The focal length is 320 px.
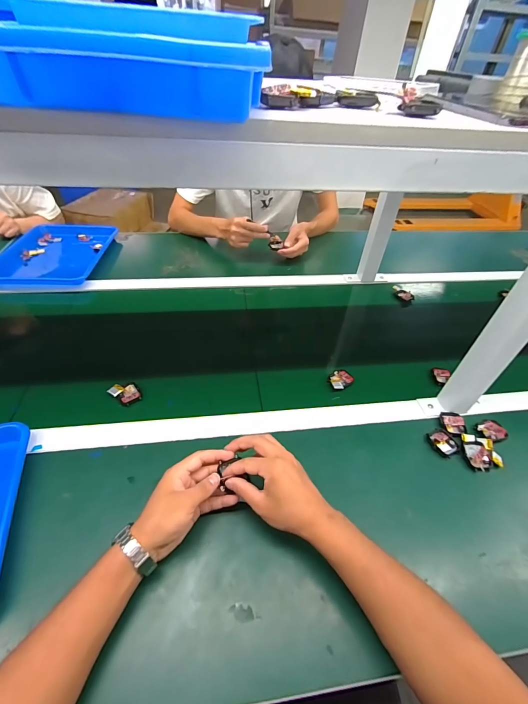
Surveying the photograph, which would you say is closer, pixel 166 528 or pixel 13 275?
pixel 166 528

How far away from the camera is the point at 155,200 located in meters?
2.310

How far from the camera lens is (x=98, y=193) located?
2.314m

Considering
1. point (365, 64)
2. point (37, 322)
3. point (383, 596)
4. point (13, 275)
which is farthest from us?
point (365, 64)

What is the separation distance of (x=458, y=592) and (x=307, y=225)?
861 mm

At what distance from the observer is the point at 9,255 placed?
825 mm

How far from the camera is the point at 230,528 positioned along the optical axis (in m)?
0.420

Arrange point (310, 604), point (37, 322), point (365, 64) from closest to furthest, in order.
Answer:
point (310, 604) → point (37, 322) → point (365, 64)

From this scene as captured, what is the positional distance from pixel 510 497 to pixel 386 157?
0.485 meters

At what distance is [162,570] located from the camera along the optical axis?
38.0 cm

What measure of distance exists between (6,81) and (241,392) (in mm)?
506

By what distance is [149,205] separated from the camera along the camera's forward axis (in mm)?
2297

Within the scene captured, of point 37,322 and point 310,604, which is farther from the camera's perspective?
point 37,322

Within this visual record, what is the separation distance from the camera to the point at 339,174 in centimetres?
30.6

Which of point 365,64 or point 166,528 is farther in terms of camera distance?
point 365,64

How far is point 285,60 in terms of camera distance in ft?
2.201

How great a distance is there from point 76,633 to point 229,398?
38.7cm

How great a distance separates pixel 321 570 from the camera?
39.2 centimetres

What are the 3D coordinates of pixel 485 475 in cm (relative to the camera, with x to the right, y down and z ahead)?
(33.2, 18.6, 48.0)

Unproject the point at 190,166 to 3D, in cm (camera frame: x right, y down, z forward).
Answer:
(-6.4, -16.3, 28.1)

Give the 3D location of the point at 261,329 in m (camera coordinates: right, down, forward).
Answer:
(-0.012, -0.096, 1.352)

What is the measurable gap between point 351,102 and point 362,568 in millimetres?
484

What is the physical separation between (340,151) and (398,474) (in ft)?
1.409
